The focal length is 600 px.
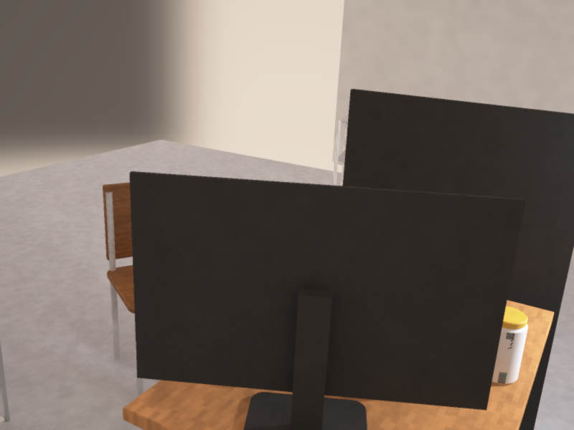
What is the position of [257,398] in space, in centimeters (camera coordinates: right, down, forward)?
(-5.5, 35.1, 114.2)

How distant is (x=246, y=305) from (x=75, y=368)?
6.588 feet

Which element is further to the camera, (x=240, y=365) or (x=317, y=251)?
(x=240, y=365)

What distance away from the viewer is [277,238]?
96.5 cm

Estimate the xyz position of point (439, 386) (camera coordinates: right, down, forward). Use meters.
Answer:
(0.262, 0.295, 1.027)

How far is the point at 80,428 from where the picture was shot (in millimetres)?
2341

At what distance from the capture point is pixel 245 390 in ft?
3.871

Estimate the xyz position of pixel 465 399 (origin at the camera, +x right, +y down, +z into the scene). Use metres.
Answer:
(0.307, 0.318, 1.031)

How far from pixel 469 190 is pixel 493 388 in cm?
61.2

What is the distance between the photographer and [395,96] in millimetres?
1698

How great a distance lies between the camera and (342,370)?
1033 millimetres

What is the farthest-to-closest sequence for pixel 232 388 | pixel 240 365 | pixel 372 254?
pixel 232 388
pixel 240 365
pixel 372 254

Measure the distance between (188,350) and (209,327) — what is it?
60mm

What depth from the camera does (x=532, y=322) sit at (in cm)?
151.0

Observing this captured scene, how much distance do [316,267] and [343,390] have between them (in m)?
0.238

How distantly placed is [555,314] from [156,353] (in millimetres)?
1125

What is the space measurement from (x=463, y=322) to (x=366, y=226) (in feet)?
0.762

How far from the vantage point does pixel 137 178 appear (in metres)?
0.953

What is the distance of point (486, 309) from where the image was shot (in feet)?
3.195

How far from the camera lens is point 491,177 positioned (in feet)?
5.327

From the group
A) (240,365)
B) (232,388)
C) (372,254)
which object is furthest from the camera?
(232,388)

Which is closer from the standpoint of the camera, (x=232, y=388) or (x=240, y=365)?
(x=240, y=365)
